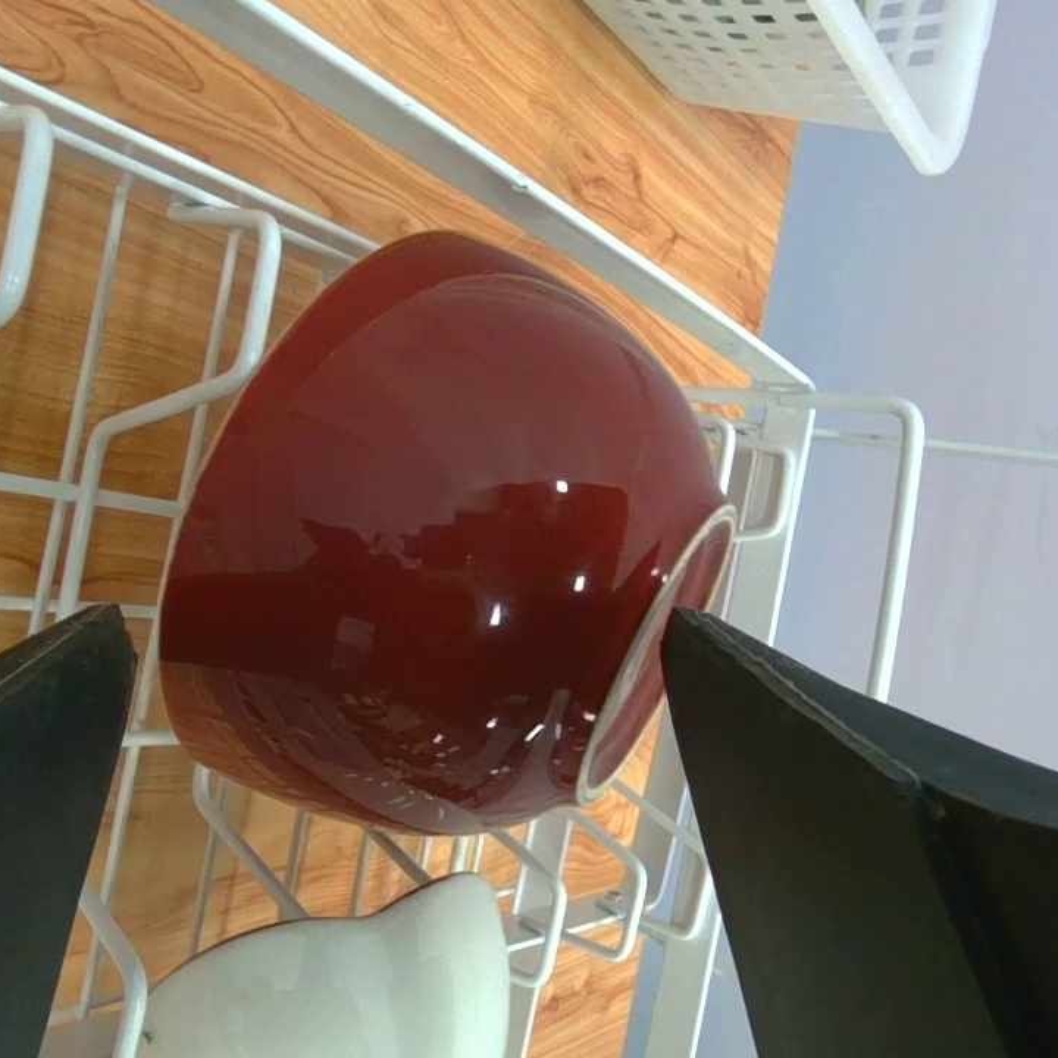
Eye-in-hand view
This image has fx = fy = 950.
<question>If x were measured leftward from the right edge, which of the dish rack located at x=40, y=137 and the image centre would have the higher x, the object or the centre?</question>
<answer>the object</answer>
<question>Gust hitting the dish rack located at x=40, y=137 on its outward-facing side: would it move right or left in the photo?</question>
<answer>right</answer>
